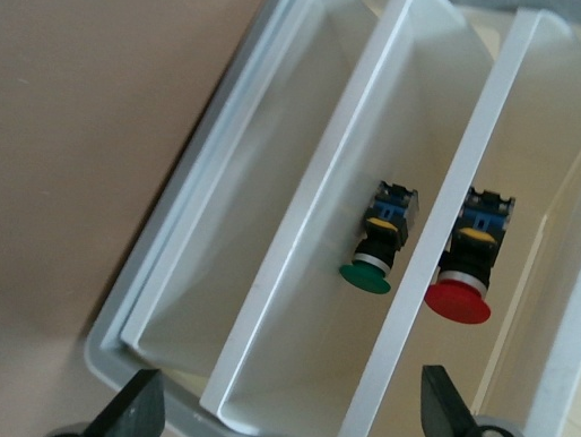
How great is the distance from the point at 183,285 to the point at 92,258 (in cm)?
5.2

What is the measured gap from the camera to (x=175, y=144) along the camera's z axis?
261mm

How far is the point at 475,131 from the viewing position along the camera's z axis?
198 mm

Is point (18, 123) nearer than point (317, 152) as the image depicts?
Yes

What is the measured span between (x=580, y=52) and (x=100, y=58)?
240 millimetres

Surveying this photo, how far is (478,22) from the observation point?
238 millimetres

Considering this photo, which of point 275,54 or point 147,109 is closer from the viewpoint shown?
point 147,109

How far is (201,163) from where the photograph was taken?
257 mm

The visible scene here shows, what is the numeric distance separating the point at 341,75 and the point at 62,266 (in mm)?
217

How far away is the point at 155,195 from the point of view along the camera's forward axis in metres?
0.26

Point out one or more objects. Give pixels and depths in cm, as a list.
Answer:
- green-capped button (369, 272): 29.9 cm
- red-capped button (459, 300): 23.5 cm

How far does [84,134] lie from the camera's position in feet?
0.69

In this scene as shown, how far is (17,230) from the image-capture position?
0.20 meters

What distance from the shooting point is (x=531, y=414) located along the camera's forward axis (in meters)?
0.16

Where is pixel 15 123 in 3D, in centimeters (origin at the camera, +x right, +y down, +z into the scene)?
(-11.2, -3.9, 18.5)

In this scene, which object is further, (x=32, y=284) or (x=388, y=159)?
(x=388, y=159)

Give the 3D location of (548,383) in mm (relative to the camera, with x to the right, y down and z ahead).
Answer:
(98, 62, 159)

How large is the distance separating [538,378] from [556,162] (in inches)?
9.45
